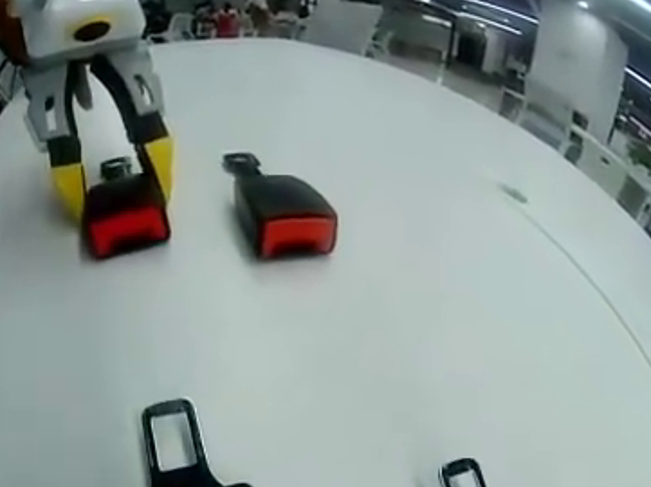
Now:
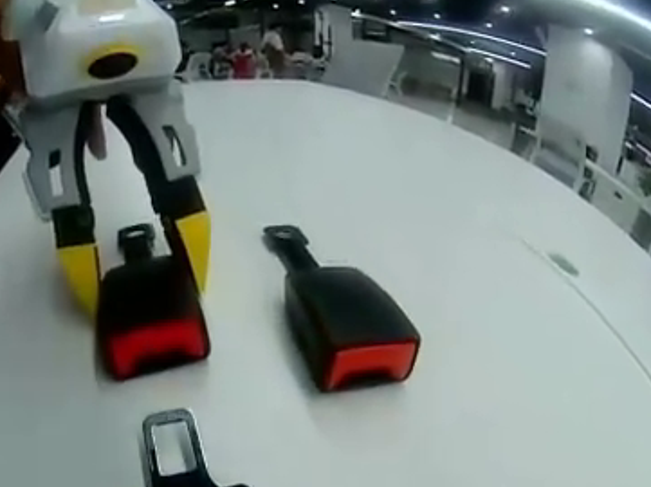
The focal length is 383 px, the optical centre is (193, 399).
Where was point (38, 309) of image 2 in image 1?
[34, 222]
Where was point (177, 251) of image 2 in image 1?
[146, 168]
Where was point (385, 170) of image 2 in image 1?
[347, 115]
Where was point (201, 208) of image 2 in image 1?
[164, 134]
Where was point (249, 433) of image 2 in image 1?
[199, 289]
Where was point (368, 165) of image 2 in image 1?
[332, 110]
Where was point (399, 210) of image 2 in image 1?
[353, 145]
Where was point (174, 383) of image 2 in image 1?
[141, 261]
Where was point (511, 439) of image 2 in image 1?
[434, 306]
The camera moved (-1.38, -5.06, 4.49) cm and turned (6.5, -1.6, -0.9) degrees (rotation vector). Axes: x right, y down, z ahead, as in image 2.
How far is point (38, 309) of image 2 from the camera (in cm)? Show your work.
Same point in image 1: (34, 222)
Lens distortion: too large to triangulate
Depth: about 23.1 cm
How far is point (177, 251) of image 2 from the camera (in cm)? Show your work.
Same point in image 1: (146, 168)
Lens distortion: too large to triangulate
Depth: about 20.6 cm
